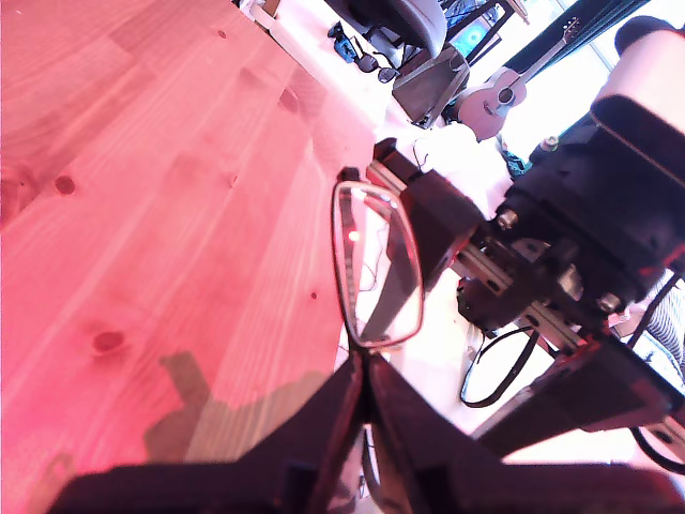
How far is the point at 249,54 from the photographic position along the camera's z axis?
1.697ft

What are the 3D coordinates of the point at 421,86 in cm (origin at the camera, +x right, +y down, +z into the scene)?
(39.9, -99.1, 272.2)

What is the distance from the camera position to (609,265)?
0.572 ft

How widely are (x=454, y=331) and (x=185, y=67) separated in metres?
0.35

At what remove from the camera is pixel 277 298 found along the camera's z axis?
1.203 feet

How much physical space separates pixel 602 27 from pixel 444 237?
3.66 metres

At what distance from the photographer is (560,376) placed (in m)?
0.17

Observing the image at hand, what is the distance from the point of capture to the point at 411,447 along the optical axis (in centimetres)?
8.4

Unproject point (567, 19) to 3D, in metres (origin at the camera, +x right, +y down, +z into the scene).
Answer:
(1.428, -1.594, 3.188)

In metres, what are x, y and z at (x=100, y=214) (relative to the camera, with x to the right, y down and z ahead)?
(-0.154, -0.030, 0.301)

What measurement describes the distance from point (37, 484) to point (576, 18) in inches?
148.37

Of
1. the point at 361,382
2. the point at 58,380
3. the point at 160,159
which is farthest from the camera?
the point at 160,159

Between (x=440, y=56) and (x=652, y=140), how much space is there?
276.0 centimetres

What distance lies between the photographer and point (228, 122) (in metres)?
0.43

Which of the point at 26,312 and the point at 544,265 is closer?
the point at 544,265

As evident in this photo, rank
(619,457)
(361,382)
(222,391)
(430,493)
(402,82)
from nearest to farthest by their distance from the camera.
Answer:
(430,493), (361,382), (222,391), (619,457), (402,82)

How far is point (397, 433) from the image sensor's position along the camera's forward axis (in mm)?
89

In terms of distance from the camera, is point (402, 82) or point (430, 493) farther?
point (402, 82)

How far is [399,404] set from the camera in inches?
3.93

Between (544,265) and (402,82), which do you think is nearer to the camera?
(544,265)

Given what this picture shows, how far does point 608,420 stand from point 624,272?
0.172ft

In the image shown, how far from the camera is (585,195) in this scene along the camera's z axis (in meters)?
0.18

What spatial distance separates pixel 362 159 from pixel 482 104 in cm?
295.9
